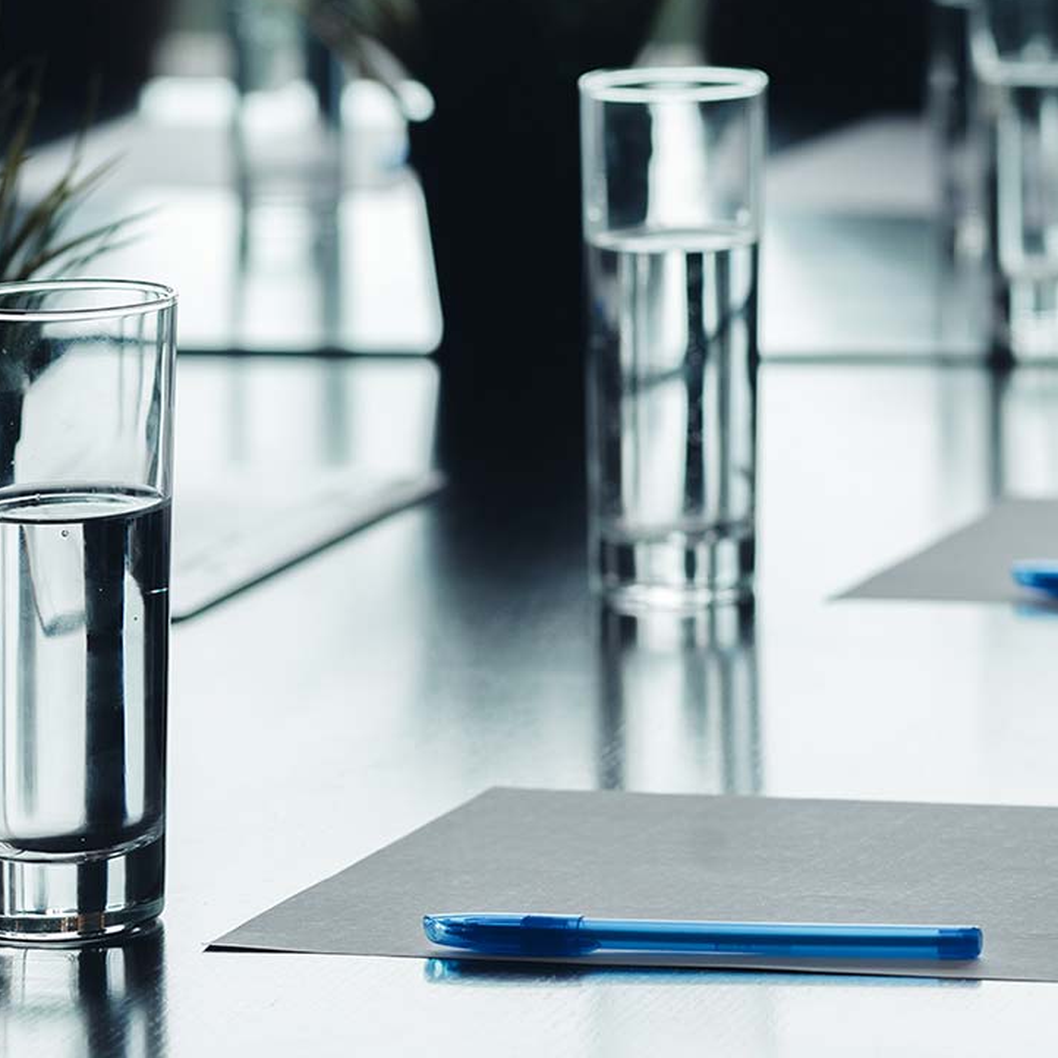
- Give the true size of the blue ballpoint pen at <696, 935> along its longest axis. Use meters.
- 0.13 m.
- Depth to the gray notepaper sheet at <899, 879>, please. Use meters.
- 1.43 m.
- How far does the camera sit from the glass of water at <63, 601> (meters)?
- 1.38 m.
